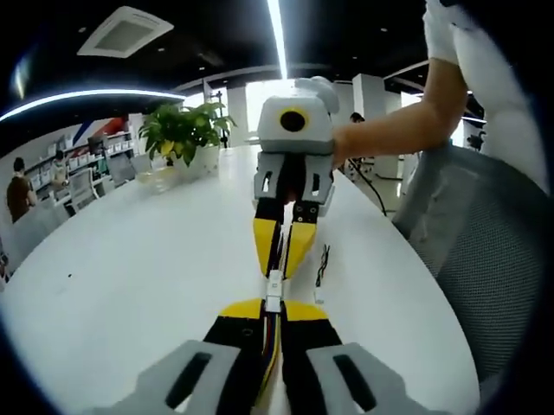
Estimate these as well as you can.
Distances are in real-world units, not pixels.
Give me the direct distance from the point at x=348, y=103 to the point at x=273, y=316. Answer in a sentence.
The point at x=348, y=103 and the point at x=273, y=316 are 6.081 m apart.

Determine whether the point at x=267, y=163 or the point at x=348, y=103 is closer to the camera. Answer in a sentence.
Of the two, the point at x=267, y=163 and the point at x=348, y=103, the one nearest the camera is the point at x=267, y=163.

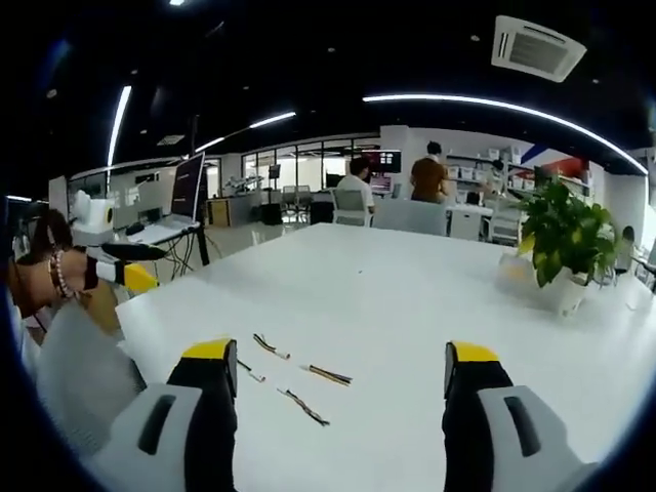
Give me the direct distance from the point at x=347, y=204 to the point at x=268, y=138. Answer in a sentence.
The point at x=347, y=204 and the point at x=268, y=138 are 4.629 m apart.

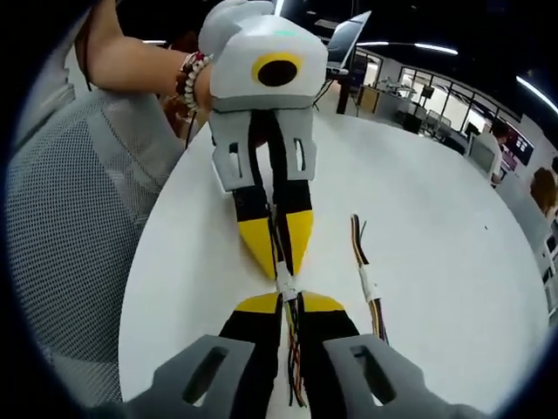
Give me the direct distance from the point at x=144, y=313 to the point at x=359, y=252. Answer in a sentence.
The point at x=144, y=313 and the point at x=359, y=252 are 0.204 m apart.

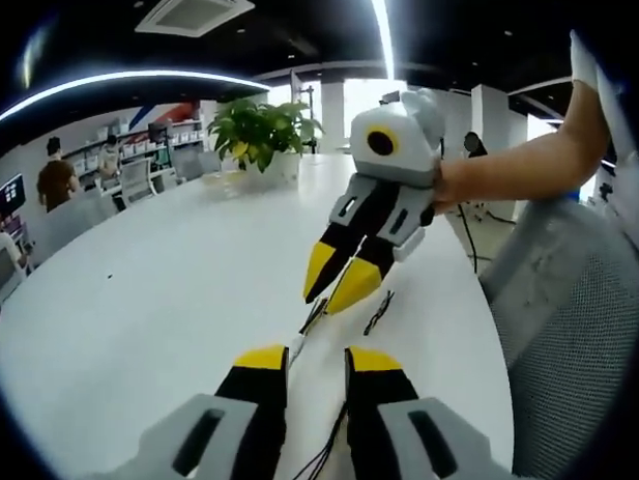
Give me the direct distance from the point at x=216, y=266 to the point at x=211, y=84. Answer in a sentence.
The point at x=216, y=266 and the point at x=211, y=84 are 6.733 m apart.

